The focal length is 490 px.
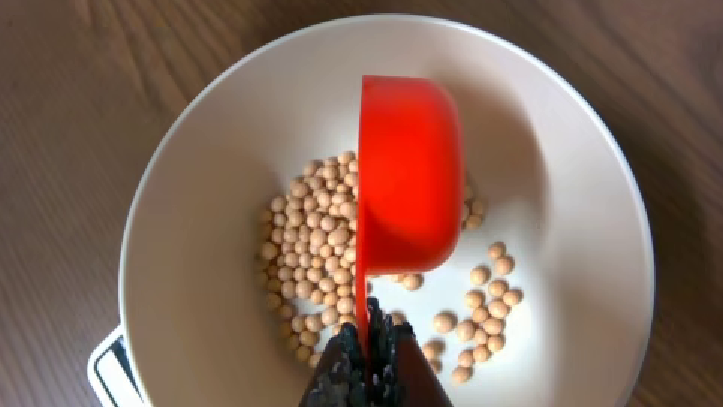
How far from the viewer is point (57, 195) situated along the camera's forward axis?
297 millimetres

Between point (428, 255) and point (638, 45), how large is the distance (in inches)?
8.45

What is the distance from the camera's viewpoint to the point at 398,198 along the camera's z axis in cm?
12.5

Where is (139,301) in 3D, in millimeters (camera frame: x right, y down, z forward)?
(-75, 33, 164)

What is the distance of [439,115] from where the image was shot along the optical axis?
135mm

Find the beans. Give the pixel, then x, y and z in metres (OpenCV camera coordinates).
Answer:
(310,255), at (-0.023, 0.023, 0.216)

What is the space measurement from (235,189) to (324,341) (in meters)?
0.07

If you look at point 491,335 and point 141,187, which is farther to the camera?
point 491,335

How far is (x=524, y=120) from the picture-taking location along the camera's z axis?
17.0cm

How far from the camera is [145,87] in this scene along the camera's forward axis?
31.0cm

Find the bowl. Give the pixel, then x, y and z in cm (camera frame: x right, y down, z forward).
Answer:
[572, 156], at (6.9, -1.6, 16.0)

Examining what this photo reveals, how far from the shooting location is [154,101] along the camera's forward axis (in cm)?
30.5

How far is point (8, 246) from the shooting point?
0.962ft

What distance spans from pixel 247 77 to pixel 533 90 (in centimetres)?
10.3

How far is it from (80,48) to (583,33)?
0.32 m

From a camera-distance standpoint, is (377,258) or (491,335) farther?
(491,335)

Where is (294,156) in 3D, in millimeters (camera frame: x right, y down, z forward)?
(-31, -22, 222)

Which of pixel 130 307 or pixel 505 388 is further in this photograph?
pixel 505 388

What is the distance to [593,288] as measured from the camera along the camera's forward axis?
0.519 feet
